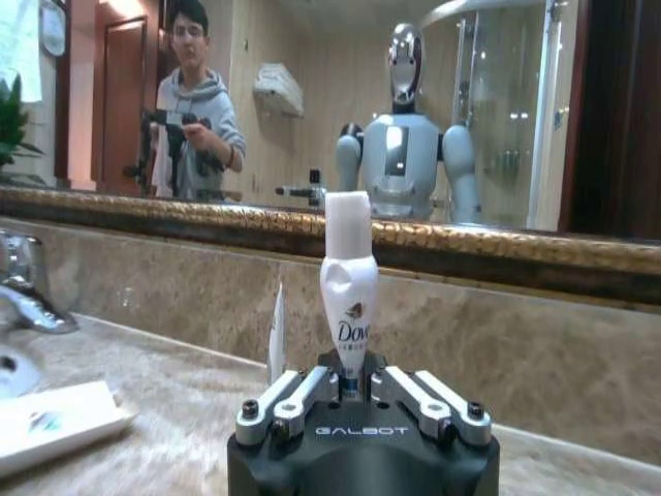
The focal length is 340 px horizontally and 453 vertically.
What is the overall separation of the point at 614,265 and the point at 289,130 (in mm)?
2871

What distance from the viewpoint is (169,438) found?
33.0cm

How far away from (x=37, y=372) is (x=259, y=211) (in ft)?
1.06

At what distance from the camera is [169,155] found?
1589 millimetres

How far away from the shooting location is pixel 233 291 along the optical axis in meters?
0.53

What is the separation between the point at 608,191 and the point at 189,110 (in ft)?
6.08

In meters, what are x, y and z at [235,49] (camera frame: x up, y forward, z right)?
(1.036, 2.254, -0.645)

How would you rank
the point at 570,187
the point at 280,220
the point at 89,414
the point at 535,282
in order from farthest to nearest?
the point at 570,187 → the point at 280,220 → the point at 535,282 → the point at 89,414

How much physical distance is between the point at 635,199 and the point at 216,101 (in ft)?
5.82

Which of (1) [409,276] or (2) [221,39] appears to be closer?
(1) [409,276]

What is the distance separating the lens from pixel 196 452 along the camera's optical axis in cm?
31.6

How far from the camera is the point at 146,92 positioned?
2211 millimetres

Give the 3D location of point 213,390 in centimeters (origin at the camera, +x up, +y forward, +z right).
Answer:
(-12.9, 42.9, -15.1)

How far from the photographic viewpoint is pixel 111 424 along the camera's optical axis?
12.32 inches

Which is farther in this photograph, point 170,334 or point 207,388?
point 170,334

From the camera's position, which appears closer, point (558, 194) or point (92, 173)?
point (558, 194)

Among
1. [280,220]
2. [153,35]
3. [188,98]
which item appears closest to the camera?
[280,220]

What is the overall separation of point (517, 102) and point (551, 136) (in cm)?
40.8

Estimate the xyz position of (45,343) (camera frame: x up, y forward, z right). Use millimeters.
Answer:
(-103, 517, -441)

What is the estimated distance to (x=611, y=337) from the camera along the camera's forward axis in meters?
0.36

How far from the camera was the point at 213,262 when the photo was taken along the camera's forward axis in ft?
1.76

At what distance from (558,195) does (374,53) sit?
6.513ft

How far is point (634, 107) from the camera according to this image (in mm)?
1128
